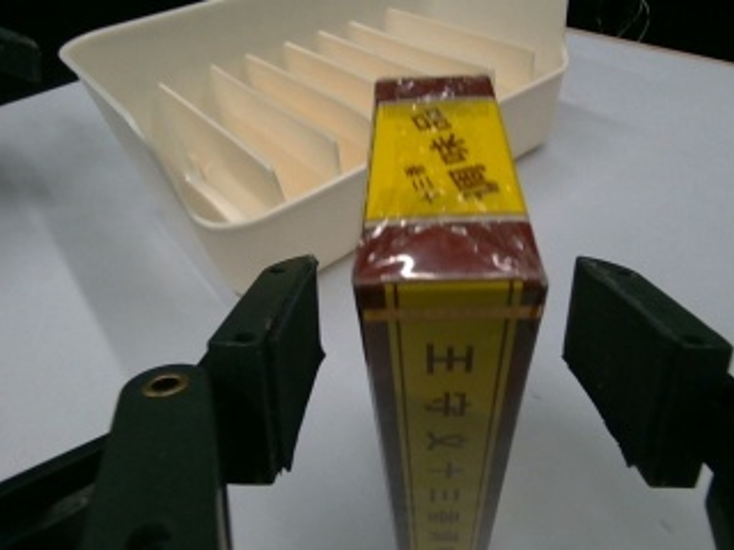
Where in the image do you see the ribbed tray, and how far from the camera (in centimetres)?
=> [260, 230], 19.5 cm
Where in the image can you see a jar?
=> not in the image
